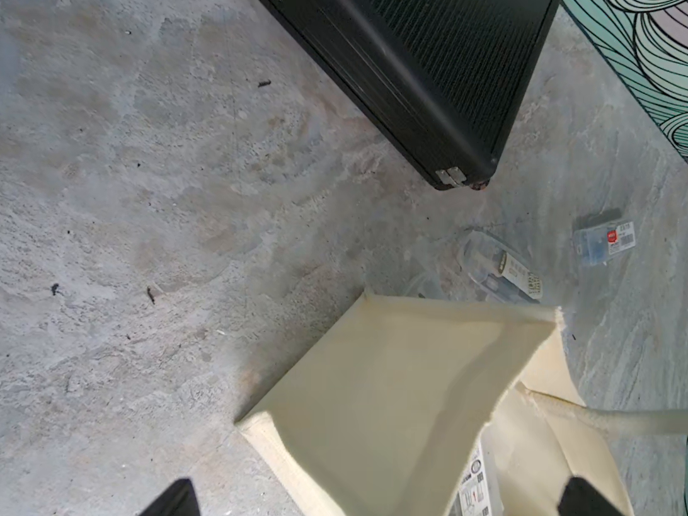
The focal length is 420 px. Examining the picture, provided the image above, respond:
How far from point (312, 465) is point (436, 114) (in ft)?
0.704

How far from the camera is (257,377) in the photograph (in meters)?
0.274

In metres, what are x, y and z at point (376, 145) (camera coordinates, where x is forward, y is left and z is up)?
(0.333, -0.027, 0.083)

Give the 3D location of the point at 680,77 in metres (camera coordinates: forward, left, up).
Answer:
(0.596, -0.510, 0.255)

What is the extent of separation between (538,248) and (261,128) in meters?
0.321

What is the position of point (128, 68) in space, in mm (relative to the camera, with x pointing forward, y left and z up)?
(245, 118, 99)

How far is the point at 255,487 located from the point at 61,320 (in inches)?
5.62

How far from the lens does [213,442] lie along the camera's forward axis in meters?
0.259

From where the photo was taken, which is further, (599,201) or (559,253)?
(599,201)

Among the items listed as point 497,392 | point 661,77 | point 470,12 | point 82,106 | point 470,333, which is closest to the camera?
point 497,392

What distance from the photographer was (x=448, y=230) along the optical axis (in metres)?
0.373

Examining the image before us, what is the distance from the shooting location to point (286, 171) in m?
0.292

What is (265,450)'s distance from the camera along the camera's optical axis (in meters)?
0.270

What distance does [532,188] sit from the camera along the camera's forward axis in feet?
1.463

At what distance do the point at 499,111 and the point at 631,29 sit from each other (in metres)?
0.409

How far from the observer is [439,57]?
0.942ft

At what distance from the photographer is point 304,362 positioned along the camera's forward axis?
0.278 meters

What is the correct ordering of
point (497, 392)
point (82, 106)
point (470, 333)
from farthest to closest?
point (82, 106) → point (470, 333) → point (497, 392)

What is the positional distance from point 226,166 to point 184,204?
0.112ft

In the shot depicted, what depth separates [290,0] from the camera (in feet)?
0.865

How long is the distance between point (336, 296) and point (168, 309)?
0.110m

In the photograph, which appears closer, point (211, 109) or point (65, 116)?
point (65, 116)

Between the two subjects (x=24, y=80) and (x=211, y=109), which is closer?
(x=24, y=80)
